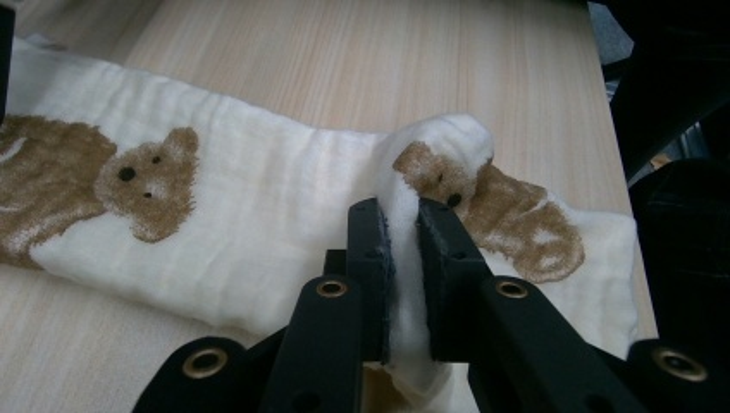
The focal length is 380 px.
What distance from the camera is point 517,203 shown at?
0.431ft

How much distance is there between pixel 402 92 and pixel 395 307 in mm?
109

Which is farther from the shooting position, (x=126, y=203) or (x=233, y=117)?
(x=233, y=117)

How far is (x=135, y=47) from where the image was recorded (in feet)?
0.520

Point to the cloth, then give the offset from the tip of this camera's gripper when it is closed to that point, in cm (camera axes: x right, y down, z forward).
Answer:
(259, 214), offset (-4.2, -0.5, 0.1)

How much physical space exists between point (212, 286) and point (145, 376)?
1.51 inches

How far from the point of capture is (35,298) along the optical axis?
0.363 feet

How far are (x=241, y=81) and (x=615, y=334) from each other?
0.174 metres

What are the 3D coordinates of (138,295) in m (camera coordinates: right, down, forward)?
(-0.064, 0.025, 0.104)

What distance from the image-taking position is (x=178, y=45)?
162 millimetres

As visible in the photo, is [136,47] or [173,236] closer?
[173,236]

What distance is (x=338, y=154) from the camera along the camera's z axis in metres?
0.135

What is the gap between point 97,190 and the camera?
10.4 cm

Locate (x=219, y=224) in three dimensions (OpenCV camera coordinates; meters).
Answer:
(-0.042, 0.005, 0.107)

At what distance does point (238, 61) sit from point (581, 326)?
17.2 centimetres

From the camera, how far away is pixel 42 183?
0.100 meters

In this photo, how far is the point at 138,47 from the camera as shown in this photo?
159 millimetres
